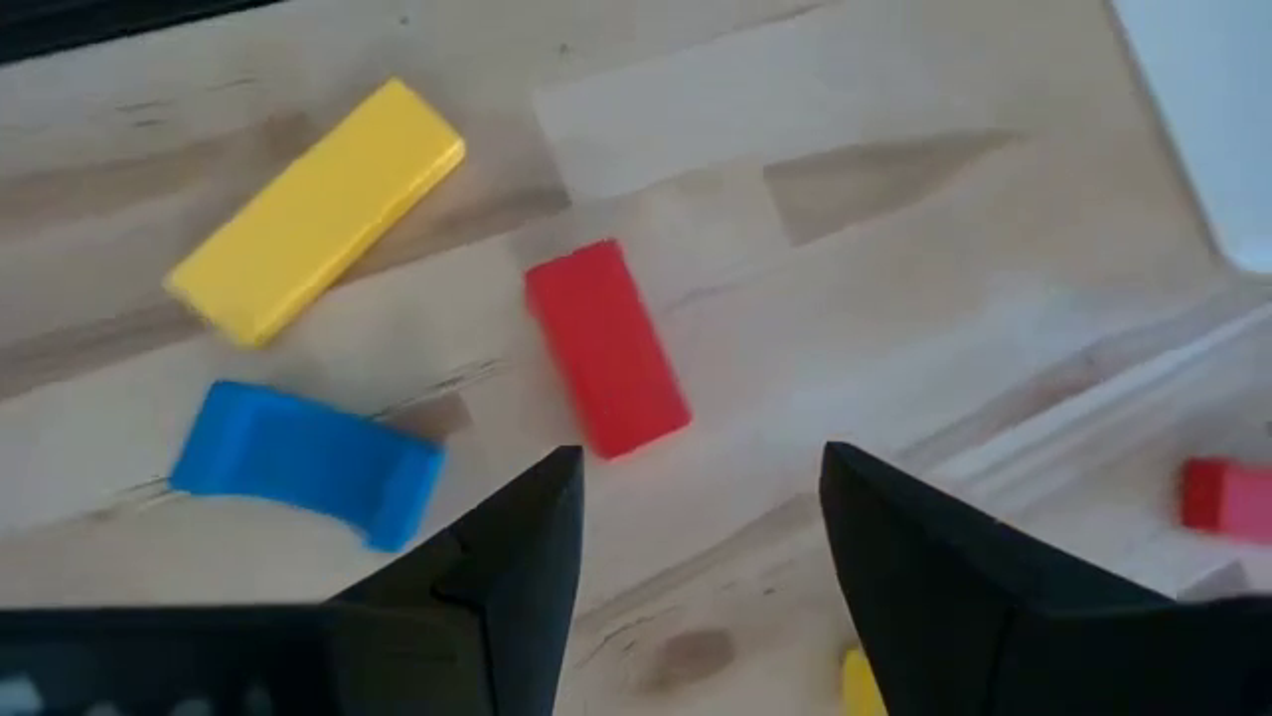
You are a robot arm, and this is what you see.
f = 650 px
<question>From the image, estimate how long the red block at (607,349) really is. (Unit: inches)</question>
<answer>About 2.4 in.</answer>
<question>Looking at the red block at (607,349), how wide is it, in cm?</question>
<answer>About 3.0 cm.</answer>
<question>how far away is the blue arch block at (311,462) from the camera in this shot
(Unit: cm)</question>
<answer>About 18.5 cm.</answer>
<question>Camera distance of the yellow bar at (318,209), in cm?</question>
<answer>About 19.0 cm.</answer>
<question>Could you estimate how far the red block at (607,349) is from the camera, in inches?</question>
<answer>About 7.5 in.</answer>
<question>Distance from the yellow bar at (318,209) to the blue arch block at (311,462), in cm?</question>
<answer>About 7.4 cm.</answer>
